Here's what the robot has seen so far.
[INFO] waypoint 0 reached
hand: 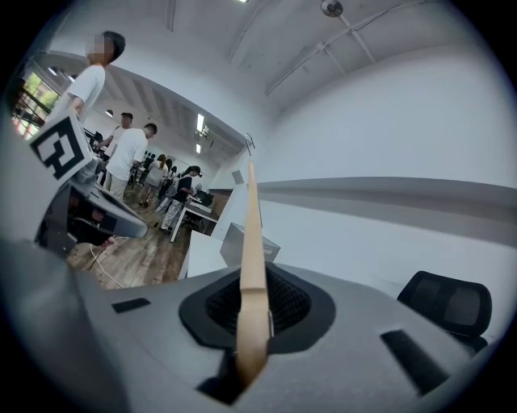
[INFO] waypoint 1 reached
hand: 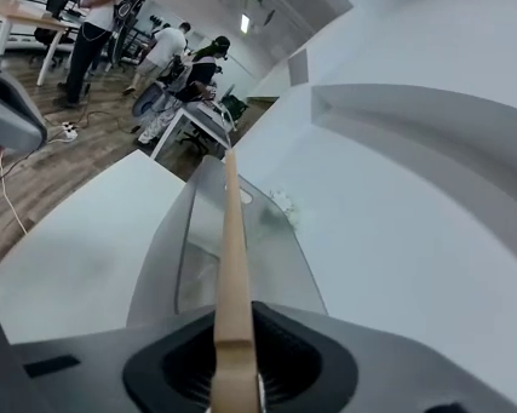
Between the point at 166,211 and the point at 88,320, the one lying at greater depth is the point at 166,211.
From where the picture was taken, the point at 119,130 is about 1759 millimeters away.
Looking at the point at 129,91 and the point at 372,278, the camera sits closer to the point at 372,278.
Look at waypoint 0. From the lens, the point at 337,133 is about 692 millimeters away.
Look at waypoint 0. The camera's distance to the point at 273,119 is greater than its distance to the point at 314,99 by 718 millimeters.
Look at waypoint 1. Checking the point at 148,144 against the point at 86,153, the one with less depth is the point at 86,153.
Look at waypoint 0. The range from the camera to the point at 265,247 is 644 millimeters.
